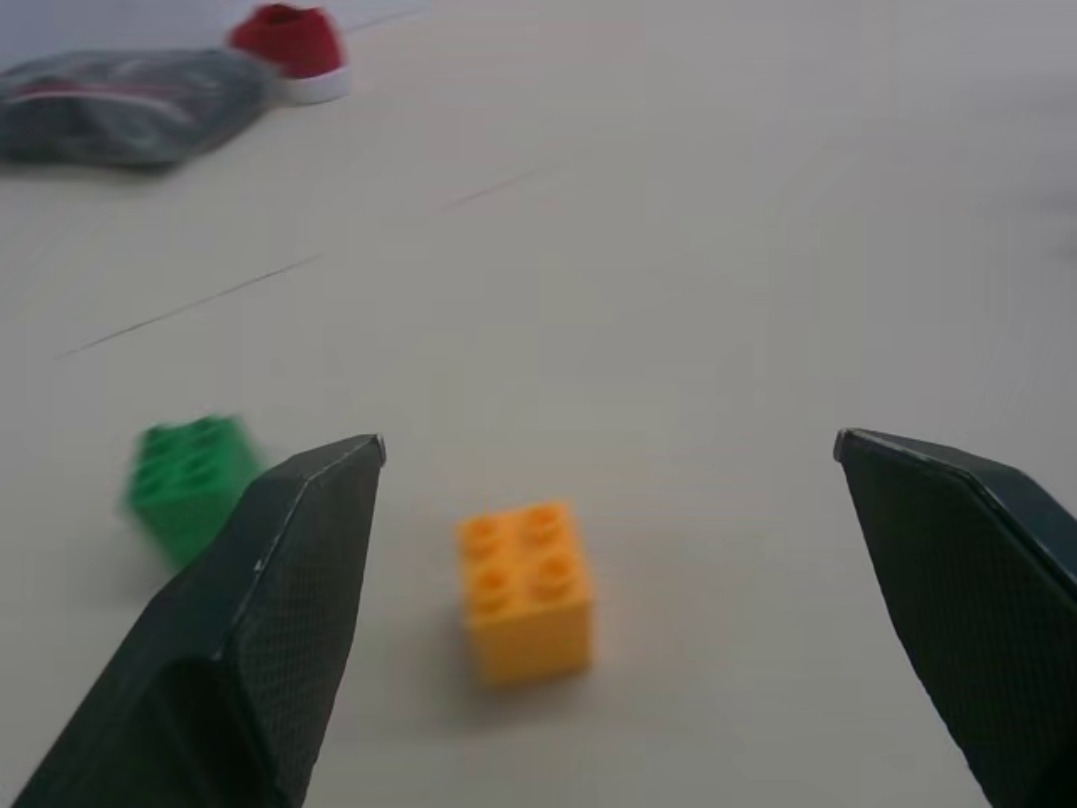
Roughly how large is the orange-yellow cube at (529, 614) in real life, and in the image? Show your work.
True size ≈ 4.3 cm
Opposite edges: (510, 511), (542, 677)
Size in pixels = √((542 - 510)² + (677 - 511)²) = 169 px
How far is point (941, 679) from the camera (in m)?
0.075
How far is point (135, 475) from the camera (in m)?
0.190
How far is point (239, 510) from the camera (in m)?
0.070
